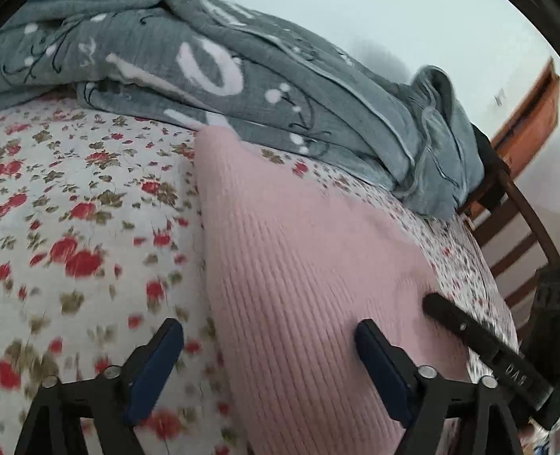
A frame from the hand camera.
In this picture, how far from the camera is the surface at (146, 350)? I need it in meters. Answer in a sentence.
The surface at (146, 350) has a depth from the camera of 0.075 m.
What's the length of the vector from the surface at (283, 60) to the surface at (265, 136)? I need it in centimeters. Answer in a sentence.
In the real scene, the surface at (283, 60) and the surface at (265, 136) are separated by 11.5 cm, point to point.
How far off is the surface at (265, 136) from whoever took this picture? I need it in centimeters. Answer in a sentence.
The surface at (265, 136) appears at a camera distance of 32.7 cm.
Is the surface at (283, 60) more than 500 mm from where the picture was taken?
nope
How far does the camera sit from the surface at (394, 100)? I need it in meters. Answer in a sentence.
In this image, the depth of the surface at (394, 100) is roughly 0.455 m.
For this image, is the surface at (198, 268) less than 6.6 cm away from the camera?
nope
